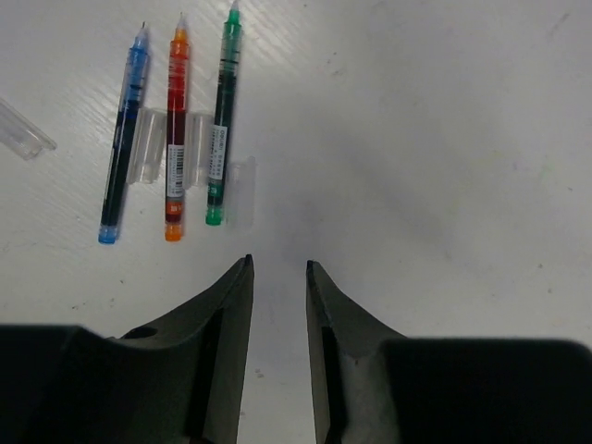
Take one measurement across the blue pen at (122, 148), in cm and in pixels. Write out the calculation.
Physical span ≈ 12.2 cm
Edges: (107, 243), (143, 23)
Span in the image = √((143 - 107)² + (243 - 23)²) = 223 px
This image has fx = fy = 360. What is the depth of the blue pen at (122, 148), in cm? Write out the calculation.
Distance = focal length × physical span / span in the image = 360 × 12.2 / 223 = 19.7 cm
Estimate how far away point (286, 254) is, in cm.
23.8
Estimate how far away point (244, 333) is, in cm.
12.5
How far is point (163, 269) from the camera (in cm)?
23.1
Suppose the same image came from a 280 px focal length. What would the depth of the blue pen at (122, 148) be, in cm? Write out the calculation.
Distance = focal length × physical span / span in the image = 280 × 12.2 / 223 = 15.3 cm
